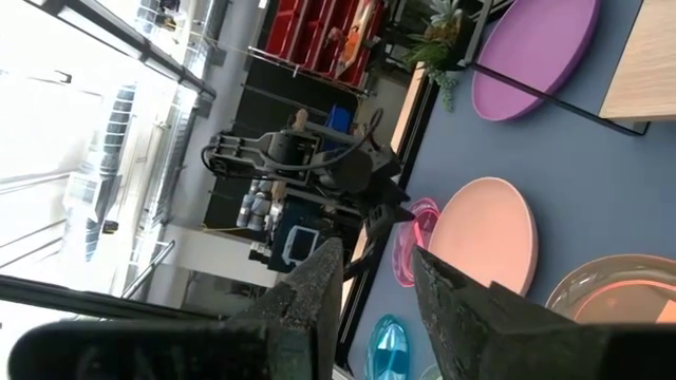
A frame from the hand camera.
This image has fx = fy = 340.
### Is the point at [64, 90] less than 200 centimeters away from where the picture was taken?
No

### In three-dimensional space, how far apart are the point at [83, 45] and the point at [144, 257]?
220 centimeters

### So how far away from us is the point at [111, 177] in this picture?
351 centimeters

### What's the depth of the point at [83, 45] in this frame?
297 centimeters

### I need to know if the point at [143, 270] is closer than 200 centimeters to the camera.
No

